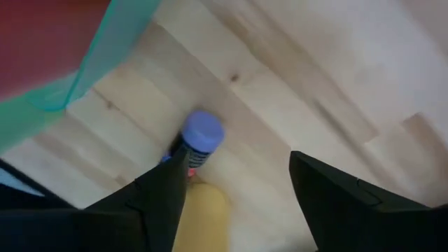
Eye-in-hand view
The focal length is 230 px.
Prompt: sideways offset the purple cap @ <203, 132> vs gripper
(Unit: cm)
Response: Measured sideways from the fingers, the position of the purple cap @ <203, 132> is 2.6 cm to the left.

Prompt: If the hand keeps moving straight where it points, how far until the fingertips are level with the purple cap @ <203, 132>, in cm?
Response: The forward offset of the purple cap @ <203, 132> from the gripper's fingertips along the gripper's axis is 6.9 cm.

